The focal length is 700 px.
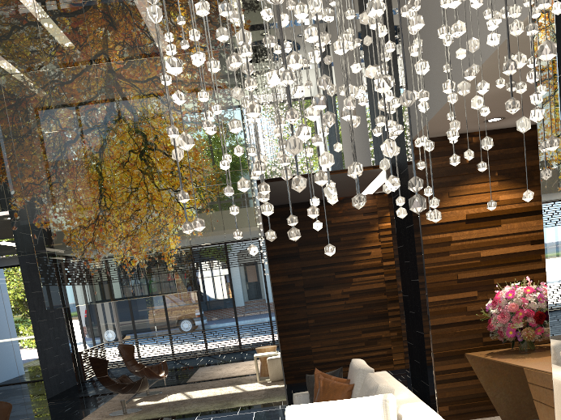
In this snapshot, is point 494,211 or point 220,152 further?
point 220,152

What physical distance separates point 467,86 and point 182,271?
6.16m

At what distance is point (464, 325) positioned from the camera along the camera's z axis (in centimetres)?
689

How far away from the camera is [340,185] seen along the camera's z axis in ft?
32.4

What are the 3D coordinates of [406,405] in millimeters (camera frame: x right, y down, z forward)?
(869, 1313, 4655)

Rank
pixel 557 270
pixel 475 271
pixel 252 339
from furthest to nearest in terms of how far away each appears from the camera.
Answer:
pixel 252 339
pixel 475 271
pixel 557 270

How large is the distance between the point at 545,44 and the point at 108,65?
624 cm

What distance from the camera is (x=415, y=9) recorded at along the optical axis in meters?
1.85

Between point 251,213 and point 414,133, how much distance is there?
1.79 metres

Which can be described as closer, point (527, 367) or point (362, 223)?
point (527, 367)

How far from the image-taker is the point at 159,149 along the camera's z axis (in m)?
7.50

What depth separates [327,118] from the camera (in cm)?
184

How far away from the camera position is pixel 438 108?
19.5ft

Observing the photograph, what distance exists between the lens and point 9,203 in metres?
7.44

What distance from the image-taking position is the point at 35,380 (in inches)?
673

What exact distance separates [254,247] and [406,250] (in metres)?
5.45

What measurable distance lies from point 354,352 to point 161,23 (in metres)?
5.74

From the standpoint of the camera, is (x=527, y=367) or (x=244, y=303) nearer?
(x=527, y=367)

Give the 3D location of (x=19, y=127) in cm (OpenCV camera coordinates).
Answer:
(-255, -75, 751)

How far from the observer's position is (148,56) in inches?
298

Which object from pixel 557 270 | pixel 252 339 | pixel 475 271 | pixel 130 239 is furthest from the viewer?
pixel 252 339

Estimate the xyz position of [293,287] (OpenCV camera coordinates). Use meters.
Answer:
(0.19, 1.20, 11.20)

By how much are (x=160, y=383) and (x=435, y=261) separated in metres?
3.55
